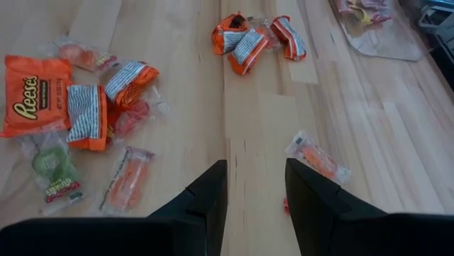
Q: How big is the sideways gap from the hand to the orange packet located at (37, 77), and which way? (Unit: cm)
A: 19.4 left
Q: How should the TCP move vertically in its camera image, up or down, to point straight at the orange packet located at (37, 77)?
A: up
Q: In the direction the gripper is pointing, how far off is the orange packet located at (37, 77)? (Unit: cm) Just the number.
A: 12.5
